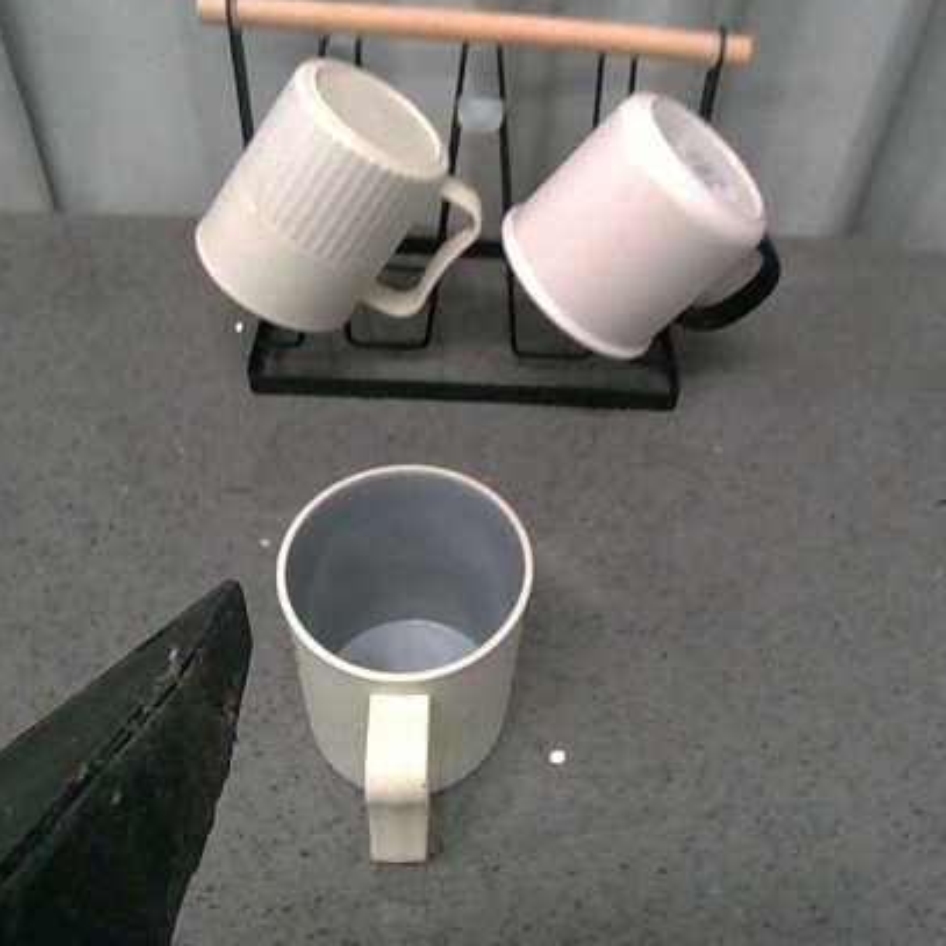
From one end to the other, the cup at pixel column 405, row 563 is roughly 127 mm.
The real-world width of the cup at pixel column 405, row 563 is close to 67 mm.
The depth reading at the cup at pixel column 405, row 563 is 359 mm.
